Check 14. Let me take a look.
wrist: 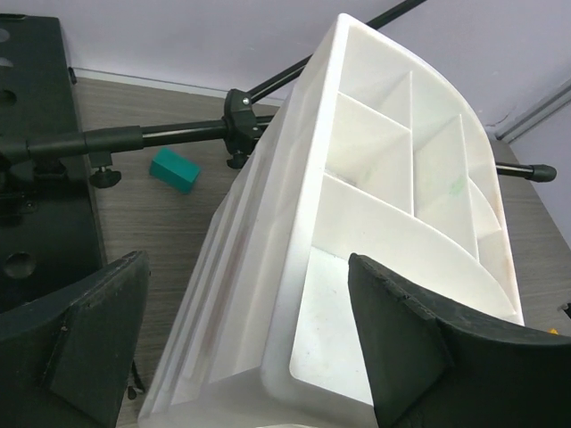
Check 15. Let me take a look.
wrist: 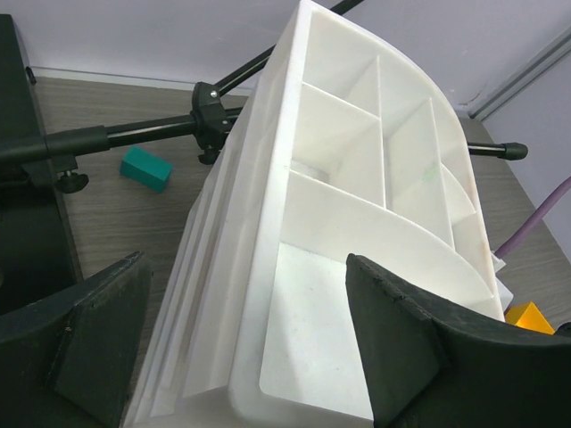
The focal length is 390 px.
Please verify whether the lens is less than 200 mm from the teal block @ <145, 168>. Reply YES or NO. NO
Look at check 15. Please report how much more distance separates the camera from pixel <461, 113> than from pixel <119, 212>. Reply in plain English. Taking pixel <119, 212> as the reference, pixel <461, 113> is farther away by 464 mm.
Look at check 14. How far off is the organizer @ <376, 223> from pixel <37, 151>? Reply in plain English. The distance from pixel <37, 151> to the organizer @ <376, 223> is 270 mm.
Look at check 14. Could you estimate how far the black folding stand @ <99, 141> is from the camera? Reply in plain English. The z-distance from the camera to the black folding stand @ <99, 141> is 313 mm.
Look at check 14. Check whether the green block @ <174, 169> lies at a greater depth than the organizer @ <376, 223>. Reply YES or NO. YES
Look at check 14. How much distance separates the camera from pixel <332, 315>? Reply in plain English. Pixel <332, 315> sits 210 mm from the camera.
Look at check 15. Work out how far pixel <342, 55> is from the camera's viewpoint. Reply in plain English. Pixel <342, 55> lies at roughly 249 mm from the camera.
